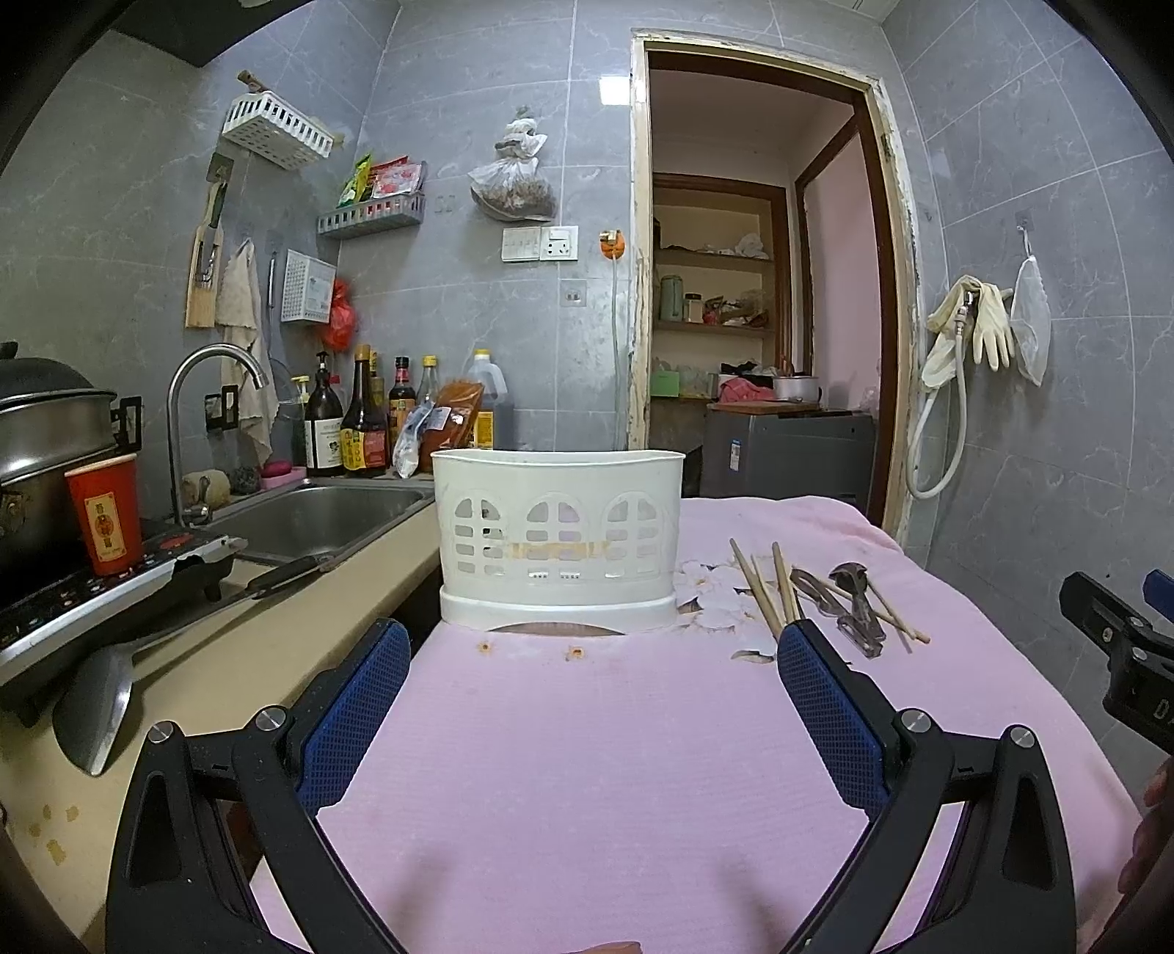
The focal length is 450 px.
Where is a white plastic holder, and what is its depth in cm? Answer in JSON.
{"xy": [558, 544], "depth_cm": 31.0}
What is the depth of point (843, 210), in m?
1.35
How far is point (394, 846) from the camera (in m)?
0.13
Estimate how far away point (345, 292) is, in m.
0.89
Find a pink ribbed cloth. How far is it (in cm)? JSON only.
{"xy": [588, 734], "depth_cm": 21.6}
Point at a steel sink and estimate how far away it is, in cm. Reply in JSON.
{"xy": [316, 514], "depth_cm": 75.6}
